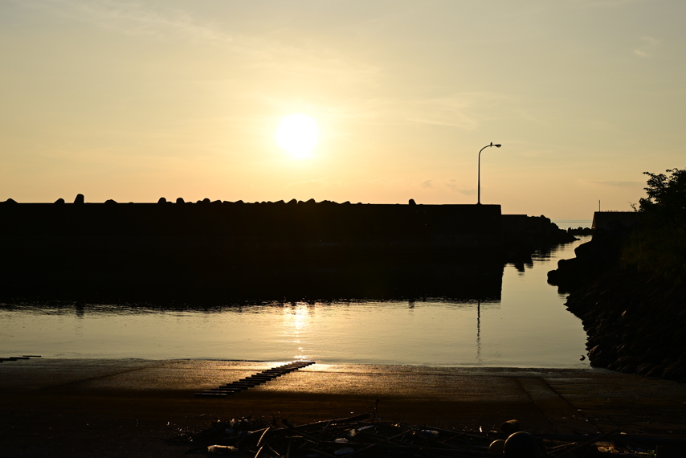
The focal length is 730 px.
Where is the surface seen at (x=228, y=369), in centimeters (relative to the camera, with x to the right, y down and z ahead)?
(-245, 300, 1552)

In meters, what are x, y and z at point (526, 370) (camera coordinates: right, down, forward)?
(4.05, 3.11, 16.14)

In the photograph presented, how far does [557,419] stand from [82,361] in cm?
1184

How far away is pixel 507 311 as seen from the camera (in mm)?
34509

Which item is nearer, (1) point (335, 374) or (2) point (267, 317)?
(1) point (335, 374)

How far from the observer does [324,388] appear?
41.9ft

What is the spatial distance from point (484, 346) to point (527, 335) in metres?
3.48

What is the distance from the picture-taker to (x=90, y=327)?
27749mm

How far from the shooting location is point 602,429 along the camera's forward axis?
921 centimetres

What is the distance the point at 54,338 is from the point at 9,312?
894 cm

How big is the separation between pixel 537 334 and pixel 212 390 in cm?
1735

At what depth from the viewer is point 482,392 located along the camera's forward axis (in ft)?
39.5

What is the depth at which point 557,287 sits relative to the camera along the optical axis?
1899 inches

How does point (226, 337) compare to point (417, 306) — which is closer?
point (226, 337)

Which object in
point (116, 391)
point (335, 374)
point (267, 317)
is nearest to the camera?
point (116, 391)

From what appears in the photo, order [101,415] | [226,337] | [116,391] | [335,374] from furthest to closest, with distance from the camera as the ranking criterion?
[226,337]
[335,374]
[116,391]
[101,415]

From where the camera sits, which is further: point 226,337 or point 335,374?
point 226,337

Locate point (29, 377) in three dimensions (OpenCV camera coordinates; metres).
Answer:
(-5.92, 2.80, 13.65)

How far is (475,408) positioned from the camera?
34.7ft

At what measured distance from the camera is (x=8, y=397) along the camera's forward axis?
11.3 meters

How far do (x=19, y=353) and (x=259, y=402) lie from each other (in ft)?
42.4

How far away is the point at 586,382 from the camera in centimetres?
1342

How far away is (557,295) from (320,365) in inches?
1153
